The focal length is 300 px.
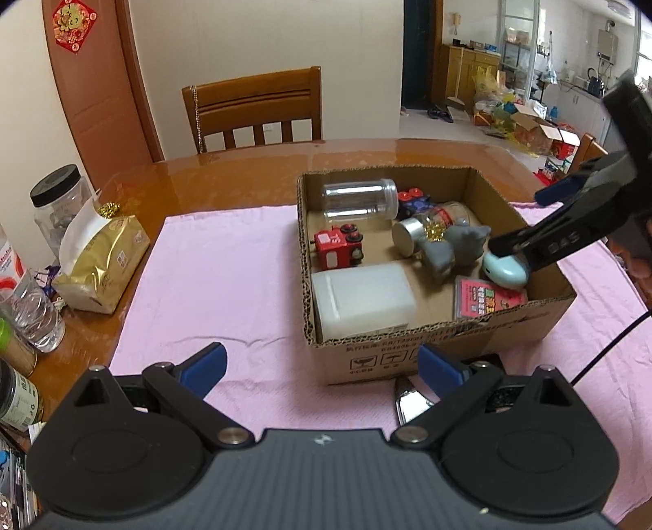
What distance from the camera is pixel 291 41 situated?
1.495 meters

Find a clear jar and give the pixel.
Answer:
(361, 200)

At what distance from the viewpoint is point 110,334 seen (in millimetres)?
293

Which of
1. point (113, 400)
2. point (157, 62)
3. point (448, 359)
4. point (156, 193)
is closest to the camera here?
point (113, 400)

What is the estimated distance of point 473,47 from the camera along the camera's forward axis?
8.410ft

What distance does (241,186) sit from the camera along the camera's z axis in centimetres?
48.8

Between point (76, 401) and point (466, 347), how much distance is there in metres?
0.259

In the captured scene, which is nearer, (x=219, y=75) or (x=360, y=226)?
(x=360, y=226)

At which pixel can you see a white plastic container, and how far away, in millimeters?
(363, 300), 247 millimeters

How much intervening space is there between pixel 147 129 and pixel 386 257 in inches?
84.59

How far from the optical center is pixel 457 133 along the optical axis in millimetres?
2606

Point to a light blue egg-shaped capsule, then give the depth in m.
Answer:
[505,269], 0.276 m

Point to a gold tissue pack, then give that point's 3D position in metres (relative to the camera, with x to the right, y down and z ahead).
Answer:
[102, 253], at (-0.275, -0.026, 0.305)

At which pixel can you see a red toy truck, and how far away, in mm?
(338, 251), 305 mm

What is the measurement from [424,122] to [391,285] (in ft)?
10.391

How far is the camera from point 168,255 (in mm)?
378

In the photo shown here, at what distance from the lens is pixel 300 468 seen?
5.0 centimetres

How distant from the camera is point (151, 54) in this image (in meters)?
1.386

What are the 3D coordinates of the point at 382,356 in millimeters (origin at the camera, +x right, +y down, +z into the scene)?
(45, 61, 218)

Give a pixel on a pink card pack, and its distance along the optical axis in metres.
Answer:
[487, 298], 0.277 metres

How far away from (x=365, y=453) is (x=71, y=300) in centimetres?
42.1

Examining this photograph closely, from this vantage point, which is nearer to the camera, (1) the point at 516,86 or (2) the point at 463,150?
(2) the point at 463,150

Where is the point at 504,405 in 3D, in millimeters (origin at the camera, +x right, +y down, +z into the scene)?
(62, 45, 83)
